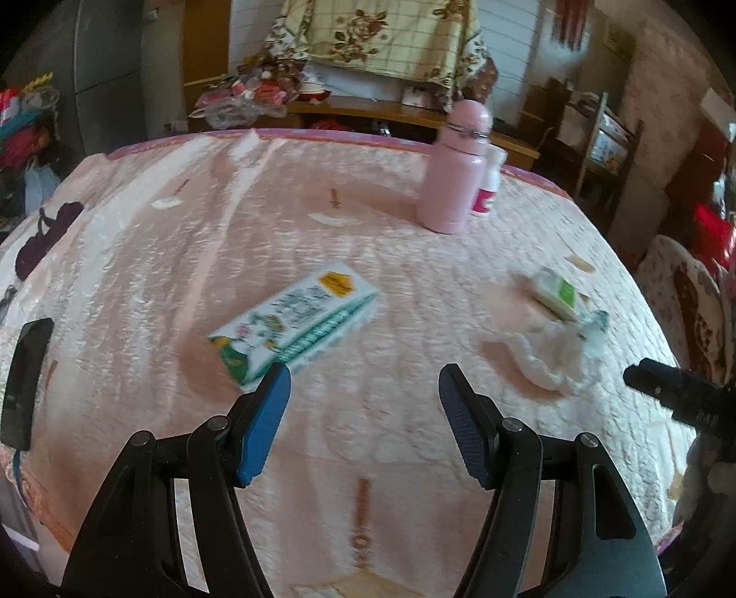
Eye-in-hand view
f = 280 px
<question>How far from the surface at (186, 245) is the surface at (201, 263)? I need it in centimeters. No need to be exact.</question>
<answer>5</answer>
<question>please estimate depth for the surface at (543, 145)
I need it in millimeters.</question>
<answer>1273</answer>
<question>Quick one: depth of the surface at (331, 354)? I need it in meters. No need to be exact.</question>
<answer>0.21</answer>
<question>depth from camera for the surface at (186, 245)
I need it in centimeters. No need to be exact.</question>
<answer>27</answer>
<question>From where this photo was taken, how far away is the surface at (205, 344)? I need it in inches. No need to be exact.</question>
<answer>8</answer>
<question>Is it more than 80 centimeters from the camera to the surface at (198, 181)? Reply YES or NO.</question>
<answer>NO</answer>
